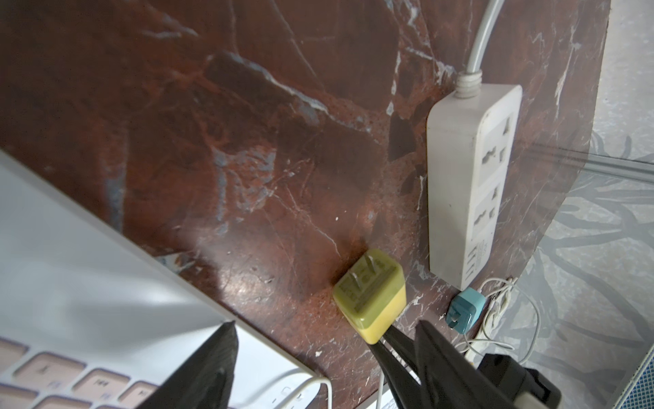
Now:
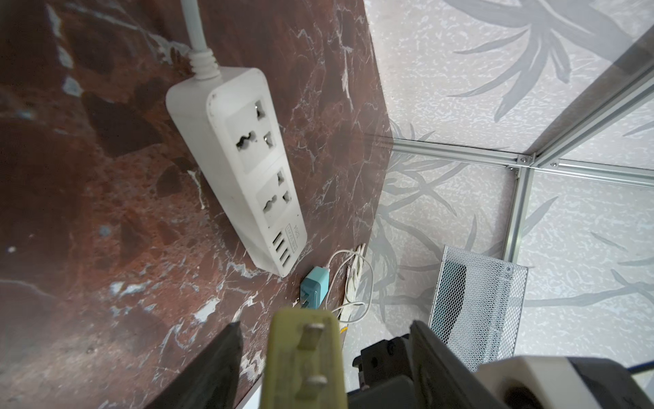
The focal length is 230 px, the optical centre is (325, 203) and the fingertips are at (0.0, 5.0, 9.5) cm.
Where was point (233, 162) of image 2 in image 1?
[475, 175]
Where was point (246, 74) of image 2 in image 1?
[512, 91]
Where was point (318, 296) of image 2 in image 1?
[470, 321]
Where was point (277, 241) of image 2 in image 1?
[471, 254]
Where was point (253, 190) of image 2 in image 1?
[476, 203]
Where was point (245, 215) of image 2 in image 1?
[456, 224]
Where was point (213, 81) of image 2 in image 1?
[475, 99]
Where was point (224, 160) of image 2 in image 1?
[470, 172]
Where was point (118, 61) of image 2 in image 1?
[414, 86]
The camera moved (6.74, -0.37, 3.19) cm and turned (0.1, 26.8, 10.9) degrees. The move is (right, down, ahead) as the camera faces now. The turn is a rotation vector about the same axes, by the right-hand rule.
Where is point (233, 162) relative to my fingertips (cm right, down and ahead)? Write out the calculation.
Same point in image 1: (475, 175)
Lens distortion: small
Corrected for the turn = (475, 175) rotated by (-0.1, -26.8, -10.9) degrees = (345, 165)
Shift in x = 345 − 233 = 112 px
Pixels from centre = 345 − 325 = 20 px
Depth = (focal length × move right − pixels from centre × move ahead) / shift = (230 × 6.74 − 20 × 3.19) / 112 = (1550.2 − 63.8) / 112 = 1486.4 / 112 = 13.3 cm
Right of the camera ≈ -5.3 cm
Down from the camera ≈ -2.2 cm
Offset = (right, down, depth) − fingertips = (-5.3, -2.2, 13.3) − (0.0, 5.0, 9.5) = (-5.3, -7.2, 3.8) cm
Is that point where the fingertips would close? no
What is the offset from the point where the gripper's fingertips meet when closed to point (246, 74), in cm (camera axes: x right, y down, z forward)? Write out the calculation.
Same point in image 1: (512, 91)
Lens distortion: small
Corrected for the turn = (512, 91) rotated by (-0.1, -26.8, -10.9) degrees = (357, 95)
Shift in x = 357 − 246 = 111 px
Pixels from centre = 357 − 325 = 32 px
Depth = (focal length × move right − pixels from centre × move ahead) / shift = (230 × 6.74 − 32 × 3.19) / 111 = (1550.2 − 102.08) / 111 = 1448.12 / 111 = 13.0 cm
Right of the camera ≈ -4.5 cm
Down from the camera ≈ -6.8 cm
Offset = (right, down, depth) − fingertips = (-4.5, -6.8, 13.0) − (0.0, 5.0, 9.5) = (-4.5, -11.8, 3.5) cm
Is that point where the fingertips would close? no
